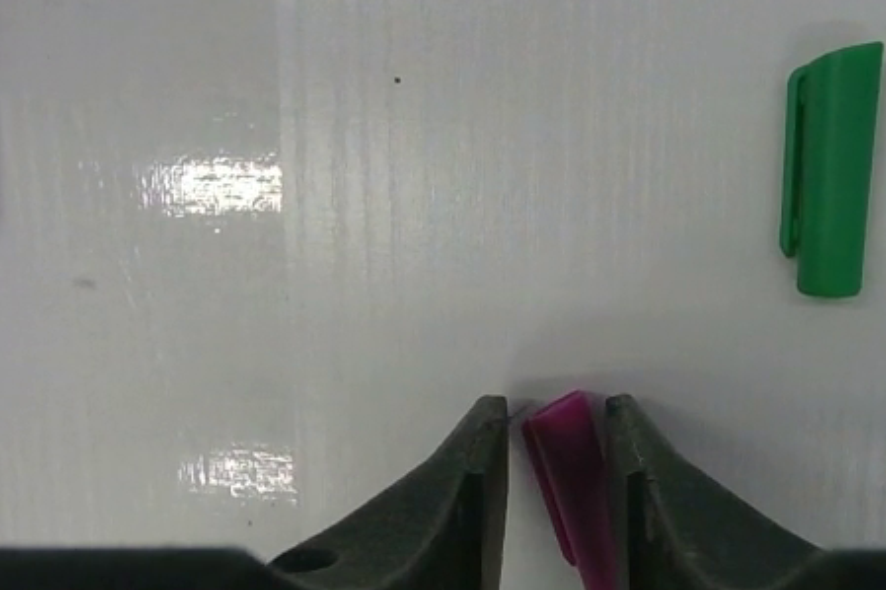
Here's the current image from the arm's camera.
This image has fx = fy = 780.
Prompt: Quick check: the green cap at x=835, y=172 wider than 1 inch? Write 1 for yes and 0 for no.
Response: 0

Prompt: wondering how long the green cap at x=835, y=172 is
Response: 1.6 inches

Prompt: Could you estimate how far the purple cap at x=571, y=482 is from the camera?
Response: 5.8 inches

